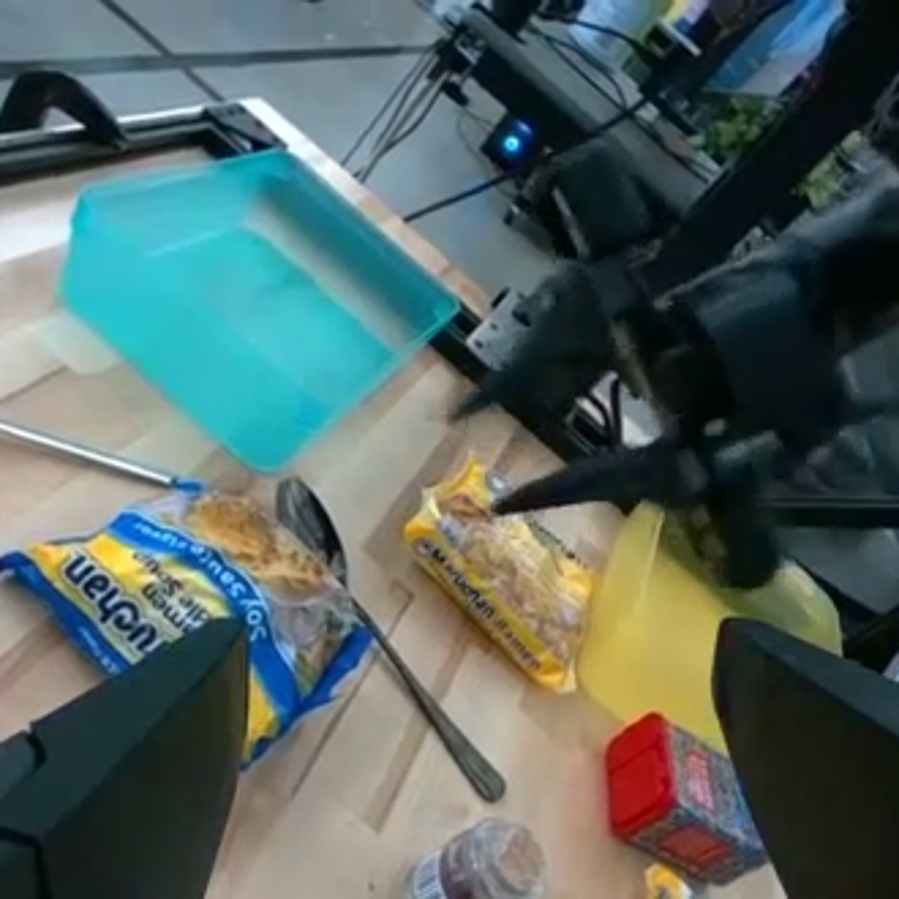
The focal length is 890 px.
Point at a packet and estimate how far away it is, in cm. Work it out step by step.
Location: (497, 559)
Endpoints: (427, 491), (579, 643)
Apparent size = sqrt((579 - 427)^2 + (643 - 491)^2) = 215 px
Physical size: about 13.2 cm
Depth = focal length * physical size / apparent size = 890 * 13.2 / 215 = 54.6 cm
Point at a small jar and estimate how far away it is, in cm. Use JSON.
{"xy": [472, 886], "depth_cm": 36.1}
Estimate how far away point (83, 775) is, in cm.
6.6
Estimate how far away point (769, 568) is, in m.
0.356
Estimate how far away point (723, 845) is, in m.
0.482
